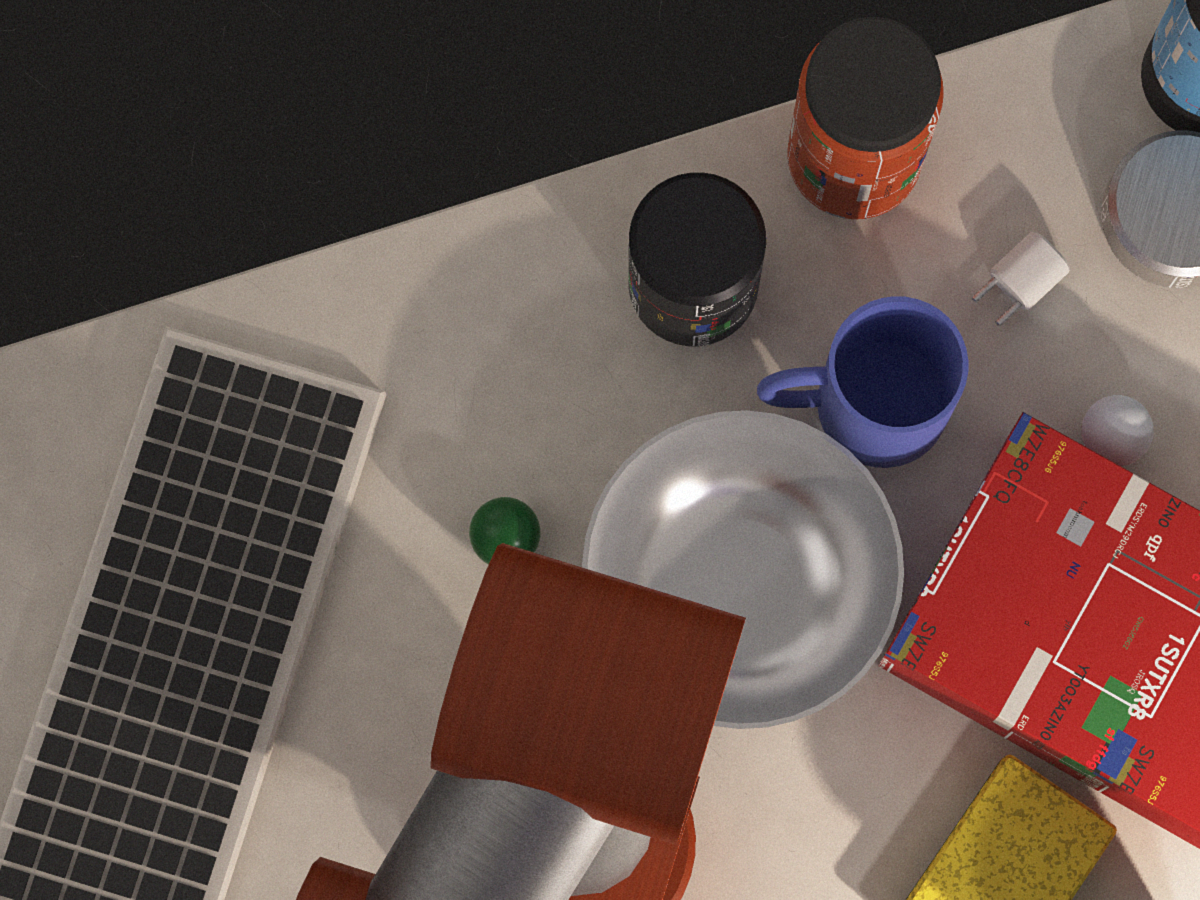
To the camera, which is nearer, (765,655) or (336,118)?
(765,655)

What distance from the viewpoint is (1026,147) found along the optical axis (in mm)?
1881

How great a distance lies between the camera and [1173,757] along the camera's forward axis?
1757mm

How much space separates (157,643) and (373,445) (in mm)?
165

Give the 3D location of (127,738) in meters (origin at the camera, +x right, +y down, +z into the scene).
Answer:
(-0.260, 0.159, 1.806)

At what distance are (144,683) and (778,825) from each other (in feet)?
1.18

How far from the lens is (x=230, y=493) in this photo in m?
1.83

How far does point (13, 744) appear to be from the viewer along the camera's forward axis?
182.2 cm

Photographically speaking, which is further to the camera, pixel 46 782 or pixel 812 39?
pixel 812 39

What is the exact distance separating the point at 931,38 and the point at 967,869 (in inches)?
37.34

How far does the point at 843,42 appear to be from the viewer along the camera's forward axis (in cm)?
173.8

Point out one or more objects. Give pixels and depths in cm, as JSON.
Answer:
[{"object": "bowl", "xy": [760, 552], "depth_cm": 183.5}, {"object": "keyboard", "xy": [186, 628], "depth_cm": 181.9}]

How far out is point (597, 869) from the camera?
5.160ft

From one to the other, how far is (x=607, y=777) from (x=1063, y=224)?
718 millimetres

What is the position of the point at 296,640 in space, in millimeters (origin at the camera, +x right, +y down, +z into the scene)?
(-168, 106, 1818)

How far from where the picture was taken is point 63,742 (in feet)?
5.92

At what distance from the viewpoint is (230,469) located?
6.013 ft

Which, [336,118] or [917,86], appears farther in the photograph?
[336,118]
